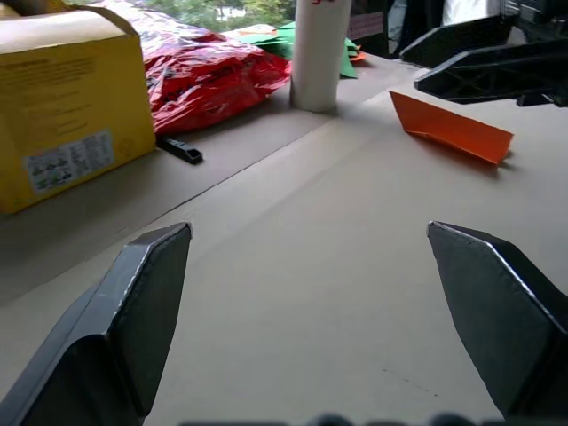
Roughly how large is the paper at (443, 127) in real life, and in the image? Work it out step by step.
True size ≈ 12.5 cm
Edge pixels: (396, 110), (507, 150)
Apparent size = √((507 − 396)² + (150 − 110)²) = 118 px
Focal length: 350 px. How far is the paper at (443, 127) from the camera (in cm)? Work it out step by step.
Depth = focal length × true size ÷ apparent size = 350 × 12.5 ÷ 118 = 37.1 cm
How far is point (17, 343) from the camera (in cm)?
19.1
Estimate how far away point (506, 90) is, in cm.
18.1
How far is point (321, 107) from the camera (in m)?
0.464
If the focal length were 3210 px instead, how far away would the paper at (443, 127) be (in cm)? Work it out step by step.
Depth = focal length × true size ÷ apparent size = 3210 × 12.5 ÷ 118 = 340.0 cm
